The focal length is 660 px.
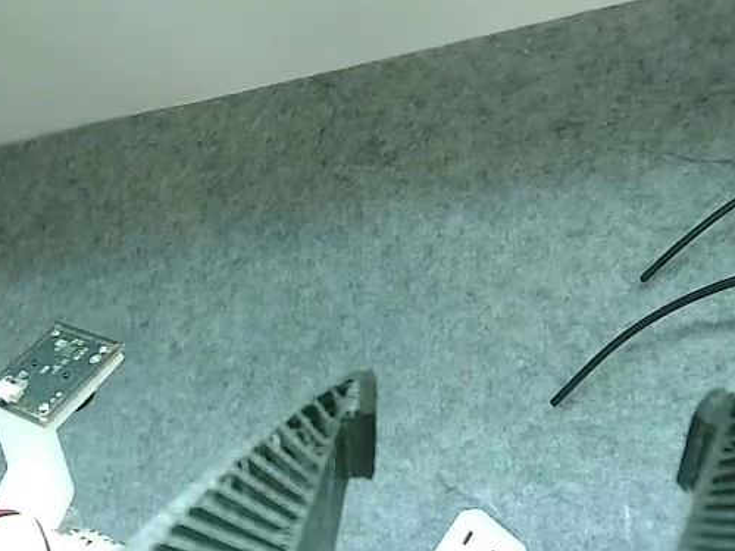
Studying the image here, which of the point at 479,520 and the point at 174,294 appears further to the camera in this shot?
the point at 174,294

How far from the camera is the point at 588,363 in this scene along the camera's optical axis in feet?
0.940

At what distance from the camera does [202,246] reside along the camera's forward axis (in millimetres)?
424

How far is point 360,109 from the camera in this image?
404 millimetres

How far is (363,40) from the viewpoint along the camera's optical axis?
39.6cm

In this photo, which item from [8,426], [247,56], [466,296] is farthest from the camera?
[247,56]

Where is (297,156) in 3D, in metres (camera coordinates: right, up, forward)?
(-0.043, 0.074, 0.414)

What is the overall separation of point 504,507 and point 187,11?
313mm

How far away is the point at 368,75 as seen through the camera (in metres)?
0.411

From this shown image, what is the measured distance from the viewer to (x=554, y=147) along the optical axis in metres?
0.335

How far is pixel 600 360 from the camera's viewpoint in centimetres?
28.0

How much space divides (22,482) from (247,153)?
0.251 metres

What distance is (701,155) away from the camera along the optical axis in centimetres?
29.8

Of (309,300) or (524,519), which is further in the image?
(309,300)

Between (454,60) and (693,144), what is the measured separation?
14.6 centimetres

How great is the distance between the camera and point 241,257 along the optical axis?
1.333 ft

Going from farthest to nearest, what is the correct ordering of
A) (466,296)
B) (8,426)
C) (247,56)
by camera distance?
(247,56) > (466,296) > (8,426)

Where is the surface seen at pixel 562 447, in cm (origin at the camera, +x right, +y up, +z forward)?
(8.5, -7.5, 28.4)

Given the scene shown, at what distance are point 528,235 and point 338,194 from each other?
12.0 centimetres

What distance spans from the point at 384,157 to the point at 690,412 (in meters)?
0.211

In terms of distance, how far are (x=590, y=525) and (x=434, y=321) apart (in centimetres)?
11.8

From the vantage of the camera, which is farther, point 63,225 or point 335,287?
point 63,225

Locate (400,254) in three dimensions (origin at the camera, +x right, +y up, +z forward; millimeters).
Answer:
(18, 11, 355)
